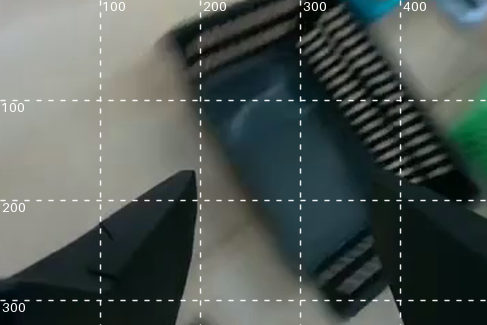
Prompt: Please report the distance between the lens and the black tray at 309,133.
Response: Its depth is about 27 cm.

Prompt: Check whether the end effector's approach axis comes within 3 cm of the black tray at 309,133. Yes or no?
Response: no

